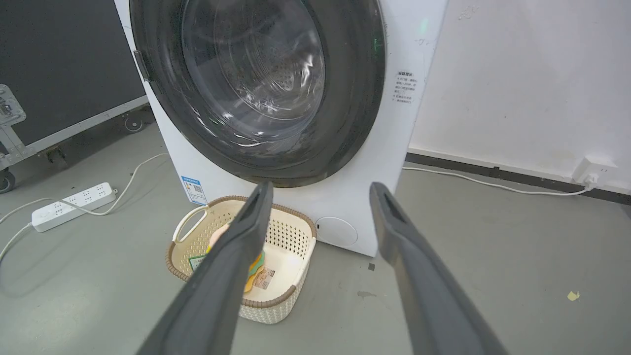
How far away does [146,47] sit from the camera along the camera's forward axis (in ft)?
1.504

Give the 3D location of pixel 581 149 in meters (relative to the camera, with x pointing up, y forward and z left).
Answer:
(0.084, 0.781, -0.921)

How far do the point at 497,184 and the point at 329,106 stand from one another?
2.834 feet

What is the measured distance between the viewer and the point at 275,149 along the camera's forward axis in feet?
1.645

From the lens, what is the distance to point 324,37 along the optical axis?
35.0 cm

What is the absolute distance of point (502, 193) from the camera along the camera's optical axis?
0.877 m

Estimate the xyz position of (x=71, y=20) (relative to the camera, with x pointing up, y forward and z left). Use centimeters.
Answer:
(56.9, 84.2, 89.9)

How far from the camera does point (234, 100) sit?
1.817 ft

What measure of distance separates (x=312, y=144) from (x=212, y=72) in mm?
280

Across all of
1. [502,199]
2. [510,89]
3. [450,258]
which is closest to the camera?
[450,258]

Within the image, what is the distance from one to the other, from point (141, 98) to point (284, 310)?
1.246m

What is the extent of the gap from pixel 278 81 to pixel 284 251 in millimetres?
441

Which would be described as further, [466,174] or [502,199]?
[466,174]

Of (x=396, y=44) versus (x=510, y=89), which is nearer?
(x=396, y=44)

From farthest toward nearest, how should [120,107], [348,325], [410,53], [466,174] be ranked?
[120,107]
[466,174]
[348,325]
[410,53]

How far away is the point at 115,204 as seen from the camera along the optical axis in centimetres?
83.1

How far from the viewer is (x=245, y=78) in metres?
0.518

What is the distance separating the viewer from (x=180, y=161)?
0.679 m

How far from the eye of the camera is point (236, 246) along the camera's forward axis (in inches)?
2.97

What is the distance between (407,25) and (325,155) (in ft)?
0.761

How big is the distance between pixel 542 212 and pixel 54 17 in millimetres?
1835

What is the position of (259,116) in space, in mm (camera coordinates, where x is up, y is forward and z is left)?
(132, 554, 125)

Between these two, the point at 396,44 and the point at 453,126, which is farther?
the point at 453,126
